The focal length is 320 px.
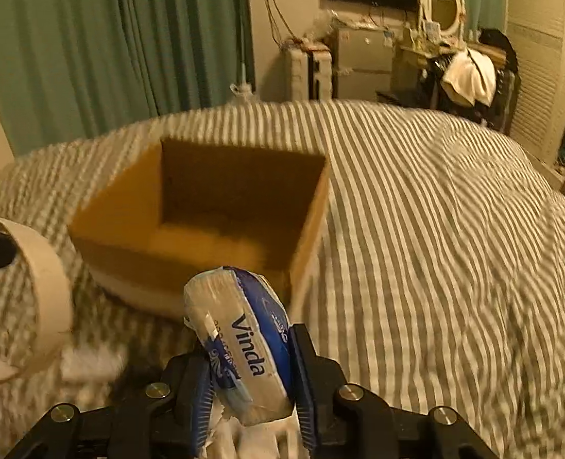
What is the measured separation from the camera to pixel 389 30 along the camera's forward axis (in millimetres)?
1898

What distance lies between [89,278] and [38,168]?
395mm

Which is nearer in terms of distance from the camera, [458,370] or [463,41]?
[458,370]

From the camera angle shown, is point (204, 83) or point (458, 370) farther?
point (204, 83)

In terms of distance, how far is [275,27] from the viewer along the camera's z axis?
2039 mm

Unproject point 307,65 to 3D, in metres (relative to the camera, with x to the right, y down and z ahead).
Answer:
(0.180, -1.057, 1.857)

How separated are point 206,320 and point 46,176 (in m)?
0.674

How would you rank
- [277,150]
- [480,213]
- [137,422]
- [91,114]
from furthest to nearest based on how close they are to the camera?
[91,114] → [480,213] → [277,150] → [137,422]

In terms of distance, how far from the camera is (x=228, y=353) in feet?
0.289

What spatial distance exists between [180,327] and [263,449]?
0.163m

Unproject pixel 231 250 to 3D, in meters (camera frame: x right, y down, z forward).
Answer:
(-0.062, 0.025, 0.381)

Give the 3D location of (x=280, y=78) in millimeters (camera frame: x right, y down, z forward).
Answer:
(8, -1182, 2293)

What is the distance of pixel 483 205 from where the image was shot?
47.8 cm

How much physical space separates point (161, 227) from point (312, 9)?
2.298 metres

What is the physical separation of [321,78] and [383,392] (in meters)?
2.025

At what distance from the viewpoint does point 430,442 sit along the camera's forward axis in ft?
0.189

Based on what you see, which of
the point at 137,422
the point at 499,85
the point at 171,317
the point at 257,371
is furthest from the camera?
the point at 499,85

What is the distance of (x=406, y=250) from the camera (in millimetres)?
398

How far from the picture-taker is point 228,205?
0.423 meters

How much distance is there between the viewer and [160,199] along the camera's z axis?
0.402 meters

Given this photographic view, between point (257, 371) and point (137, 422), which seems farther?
point (257, 371)

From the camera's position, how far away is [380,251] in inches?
14.88

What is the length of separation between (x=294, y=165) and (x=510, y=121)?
285.6 centimetres
